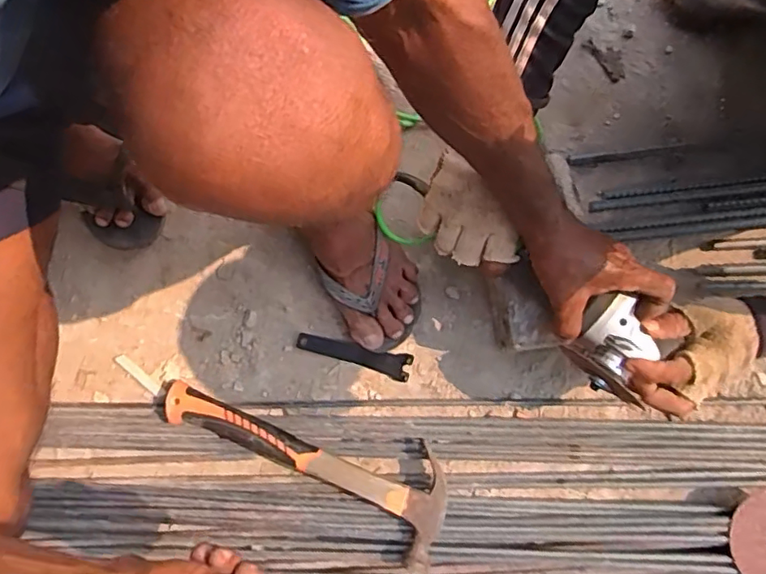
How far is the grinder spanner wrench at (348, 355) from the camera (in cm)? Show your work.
Opposite edges: (297, 338), (409, 366)
Actual size across the view ≈ 13.7 cm
Size in pixels = √((409 − 297)² + (366 − 338)²) = 115 px
Focal length ≈ 550 px
Depth = focal length × actual size / size in pixels = 550 × 13.7 / 115 = 65.5 cm
